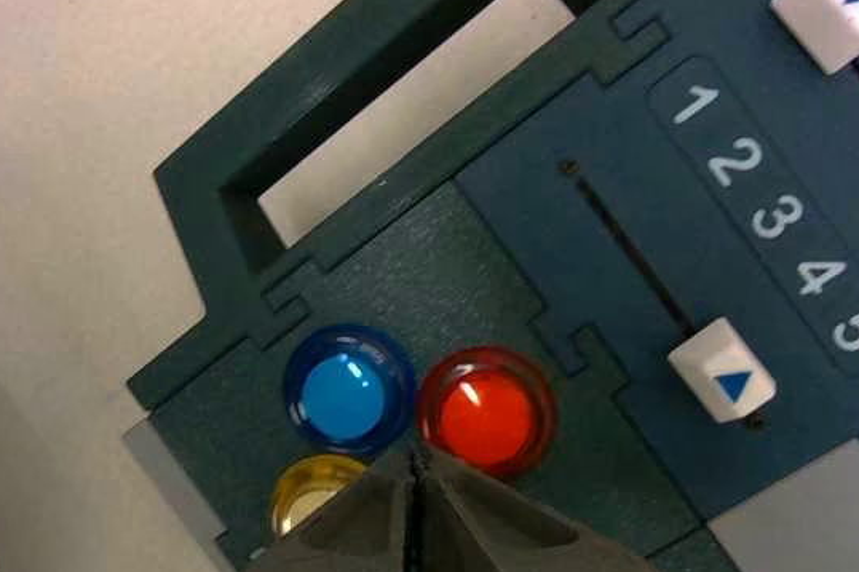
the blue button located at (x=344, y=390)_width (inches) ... 0.8
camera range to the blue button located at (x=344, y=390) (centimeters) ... 16.2
